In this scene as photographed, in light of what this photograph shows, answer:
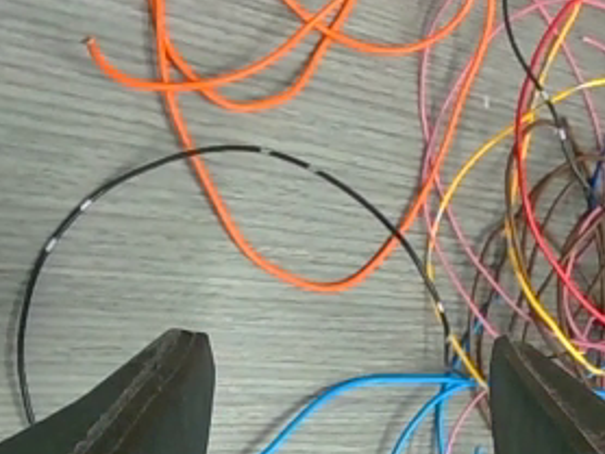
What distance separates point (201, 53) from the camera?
228 mm

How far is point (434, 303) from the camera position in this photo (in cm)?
27.3

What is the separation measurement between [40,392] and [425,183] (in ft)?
0.419

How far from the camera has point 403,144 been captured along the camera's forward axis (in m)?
0.264

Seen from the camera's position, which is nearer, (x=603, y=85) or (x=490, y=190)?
(x=490, y=190)

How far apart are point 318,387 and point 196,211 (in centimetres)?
6.5

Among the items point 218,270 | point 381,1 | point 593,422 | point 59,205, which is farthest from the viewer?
point 381,1

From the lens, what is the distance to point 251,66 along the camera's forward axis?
0.222 m

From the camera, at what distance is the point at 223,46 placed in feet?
0.758

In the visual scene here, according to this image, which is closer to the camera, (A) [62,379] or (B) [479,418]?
(A) [62,379]

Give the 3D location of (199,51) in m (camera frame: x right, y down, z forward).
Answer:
(-0.027, -0.046, 0.228)

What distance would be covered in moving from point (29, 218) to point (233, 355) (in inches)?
2.60

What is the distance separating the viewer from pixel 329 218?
0.251 m

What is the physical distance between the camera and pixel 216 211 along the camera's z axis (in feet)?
0.762

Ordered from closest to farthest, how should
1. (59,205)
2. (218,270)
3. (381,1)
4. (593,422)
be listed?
(593,422) < (59,205) < (218,270) < (381,1)

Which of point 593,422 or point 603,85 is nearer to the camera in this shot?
point 593,422

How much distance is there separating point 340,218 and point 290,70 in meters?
0.045

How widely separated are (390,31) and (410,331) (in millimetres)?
93

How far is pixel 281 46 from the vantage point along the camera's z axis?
8.82 inches

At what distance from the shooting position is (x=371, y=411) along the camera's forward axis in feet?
0.860

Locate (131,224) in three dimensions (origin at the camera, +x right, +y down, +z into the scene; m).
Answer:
(-0.043, 0.000, 0.220)

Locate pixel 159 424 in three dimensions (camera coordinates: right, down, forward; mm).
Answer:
(-18, 26, 112)

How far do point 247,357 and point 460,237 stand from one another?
0.082 m
